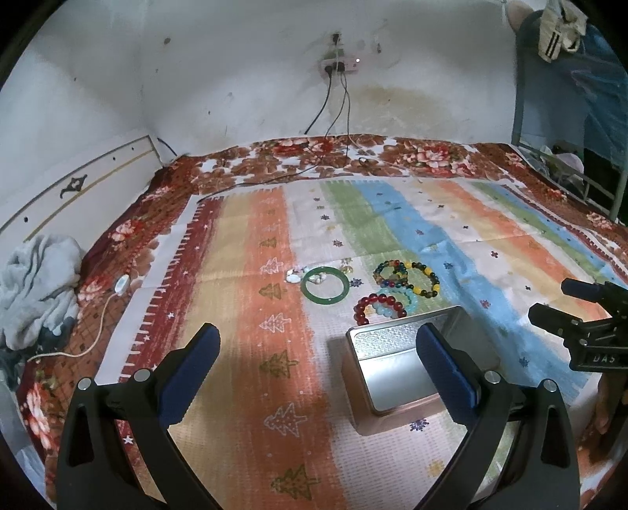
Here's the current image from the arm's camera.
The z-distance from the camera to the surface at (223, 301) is 0.35 metres.
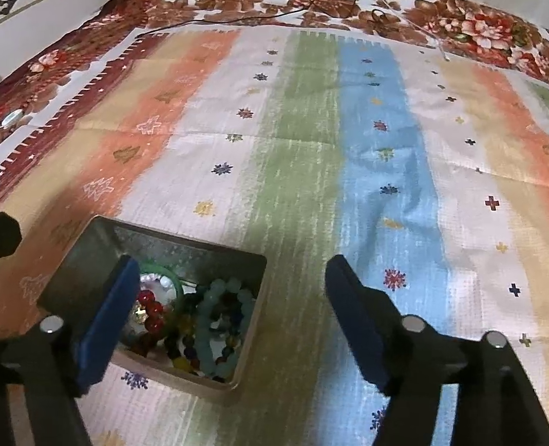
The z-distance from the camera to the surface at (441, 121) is 0.41 metres.
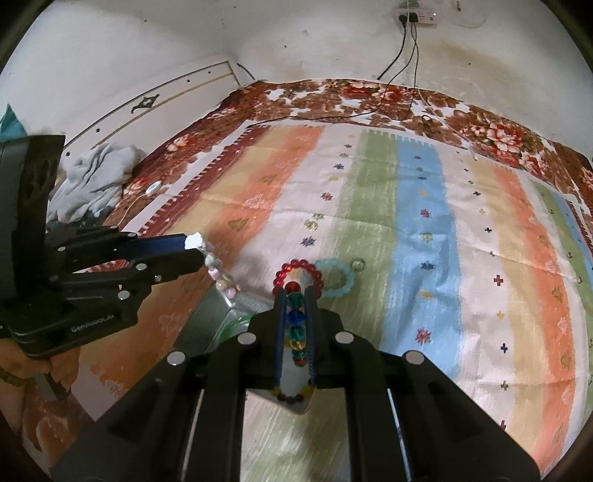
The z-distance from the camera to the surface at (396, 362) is 0.06 metres.
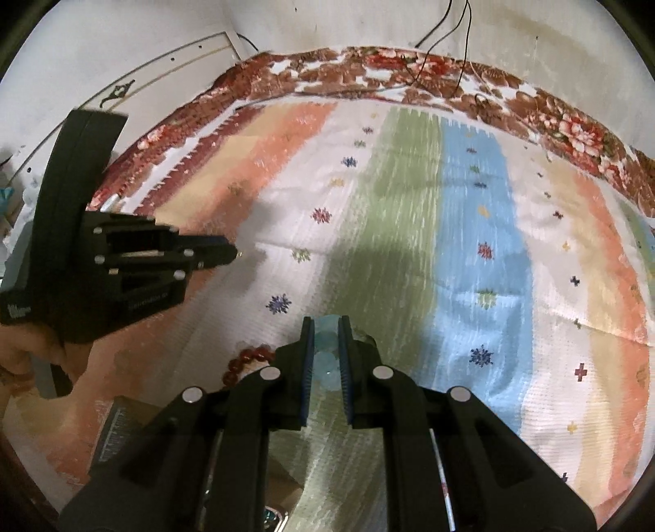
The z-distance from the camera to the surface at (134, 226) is 0.14 metres.
